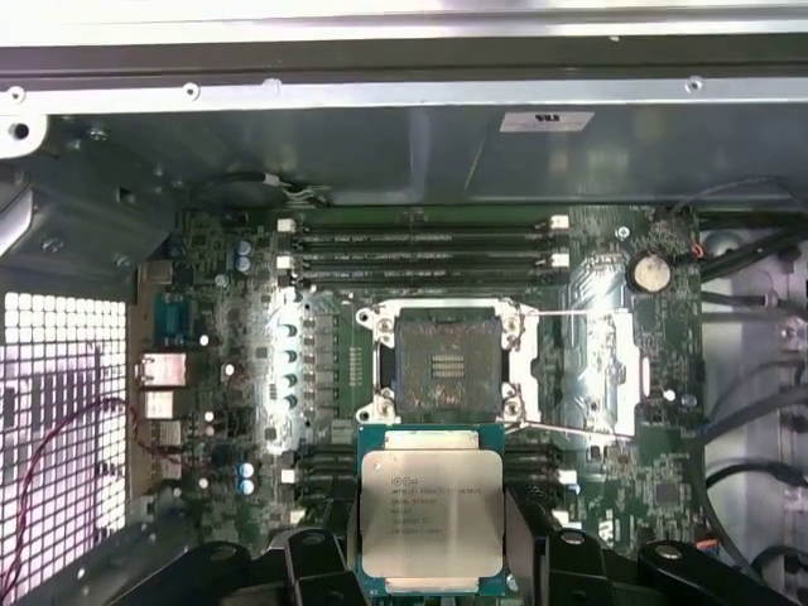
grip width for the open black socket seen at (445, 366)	7.2 centimetres
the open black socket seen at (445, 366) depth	28.1 centimetres
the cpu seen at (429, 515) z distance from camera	14.5 centimetres
